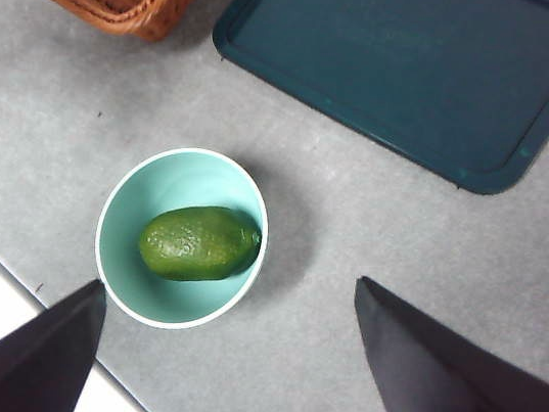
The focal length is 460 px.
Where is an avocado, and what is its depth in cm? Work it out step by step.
Pixel: (199, 241)
Opposite edges: (199, 207), (199, 280)
Size in the image = 280 − 207 = 73 px
Actual size ≈ 5.0 cm
Depth = focal length × actual size / size in the image = 460 × 5.0 / 73 = 31.5 cm
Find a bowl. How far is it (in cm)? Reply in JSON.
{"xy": [125, 216], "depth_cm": 33.2}
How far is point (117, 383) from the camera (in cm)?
33.9
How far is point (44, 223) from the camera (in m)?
0.399
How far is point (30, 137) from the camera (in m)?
0.433
